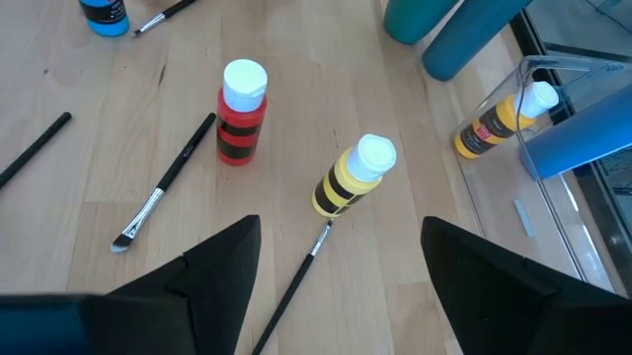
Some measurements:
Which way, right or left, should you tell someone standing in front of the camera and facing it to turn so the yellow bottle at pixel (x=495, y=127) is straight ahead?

Left

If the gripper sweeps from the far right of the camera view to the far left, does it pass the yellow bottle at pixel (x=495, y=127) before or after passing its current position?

Before

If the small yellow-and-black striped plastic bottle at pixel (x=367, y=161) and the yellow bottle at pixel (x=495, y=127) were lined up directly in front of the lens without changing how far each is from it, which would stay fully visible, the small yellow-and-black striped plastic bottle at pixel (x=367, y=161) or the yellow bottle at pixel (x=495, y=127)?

The small yellow-and-black striped plastic bottle

